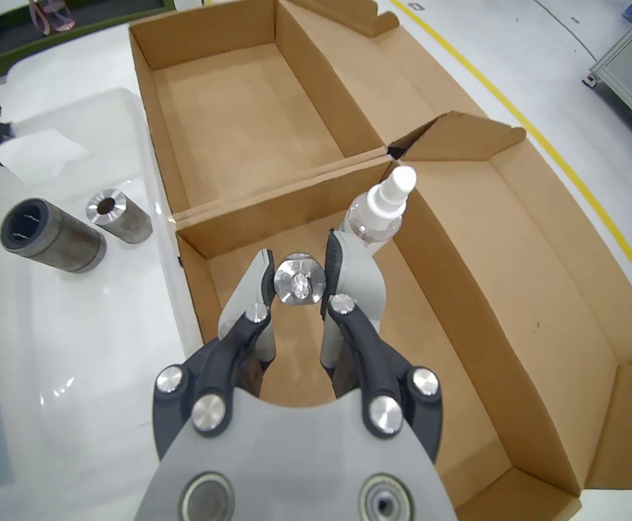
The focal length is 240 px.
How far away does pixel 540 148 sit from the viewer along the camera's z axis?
1256 mm

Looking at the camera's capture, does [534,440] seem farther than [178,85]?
No

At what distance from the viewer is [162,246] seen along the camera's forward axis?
0.521 feet

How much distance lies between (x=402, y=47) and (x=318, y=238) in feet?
1.39

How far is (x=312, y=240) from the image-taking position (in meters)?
0.27

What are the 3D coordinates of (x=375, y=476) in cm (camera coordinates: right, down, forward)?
(1.5, 4.8, 4.7)

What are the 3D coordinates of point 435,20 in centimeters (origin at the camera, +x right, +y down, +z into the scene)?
(99.6, -179.3, 166.1)

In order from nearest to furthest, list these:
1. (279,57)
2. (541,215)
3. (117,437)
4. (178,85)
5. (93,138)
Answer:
(117,437) < (93,138) < (541,215) < (178,85) < (279,57)

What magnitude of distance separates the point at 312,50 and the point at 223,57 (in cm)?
16.3

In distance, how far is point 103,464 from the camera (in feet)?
0.62

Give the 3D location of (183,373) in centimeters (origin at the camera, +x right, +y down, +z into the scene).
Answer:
(-3.8, 3.7, 7.1)

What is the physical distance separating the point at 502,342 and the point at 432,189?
149mm

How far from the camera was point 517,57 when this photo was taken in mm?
1633

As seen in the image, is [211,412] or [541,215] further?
[541,215]

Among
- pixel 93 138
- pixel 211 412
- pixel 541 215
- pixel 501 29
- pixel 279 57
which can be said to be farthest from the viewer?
pixel 501 29

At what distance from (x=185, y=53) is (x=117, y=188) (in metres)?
0.24

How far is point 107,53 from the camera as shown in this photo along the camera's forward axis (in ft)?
1.18

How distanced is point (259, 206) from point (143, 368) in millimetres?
189

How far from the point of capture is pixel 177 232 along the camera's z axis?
192mm

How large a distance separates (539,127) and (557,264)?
173.5cm

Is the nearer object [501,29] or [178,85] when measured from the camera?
[178,85]

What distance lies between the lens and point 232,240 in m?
0.24

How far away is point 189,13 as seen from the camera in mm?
301
